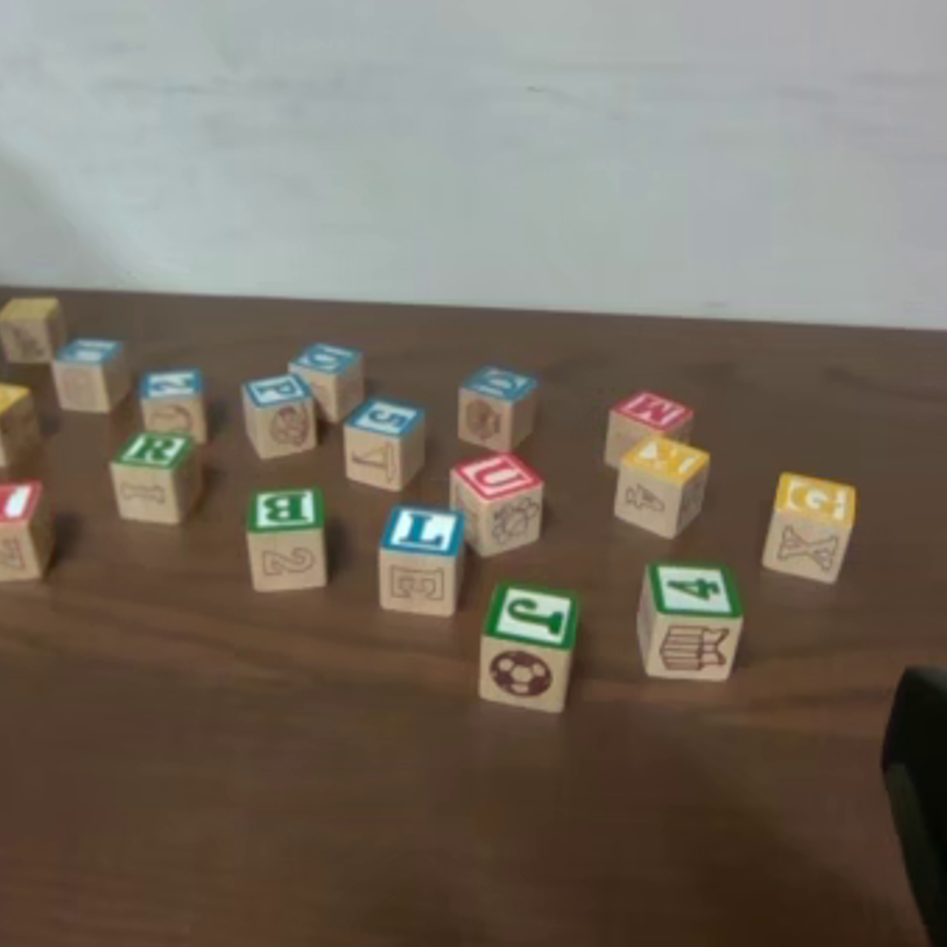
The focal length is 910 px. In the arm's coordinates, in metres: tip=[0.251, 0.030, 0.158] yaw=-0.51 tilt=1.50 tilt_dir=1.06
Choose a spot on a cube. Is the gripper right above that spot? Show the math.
Cube: pixel (534, 613)
Going straight down, the gripper lands: below the picture
Offset right in the picture ≈ 0.043 m
Offset up in the picture ≈ 0.182 m
Picture right, in the arm's axes = (cos(yaw), sin(yaw)) = (cos(-0.51), sin(-0.51)) = (0.873, -0.488)
Picture up, in the arm's axes = (-sin(yaw), cos(yaw)) = (0.488, 0.873)
Move = offset right × picture right + offset up × picture up = 0.043 × (0.873, -0.488) + 0.182 × (0.488, 0.873) = (0.126, 0.138) m
New position = tip + move = (0.251, 0.030) + (0.126, 0.138) = (0.377, 0.168) m
Distance to move = √(0.126² + 0.138²) = 0.187 m
Lined up (within 0.02 m)? 0.187 ≥ 0.02, so no
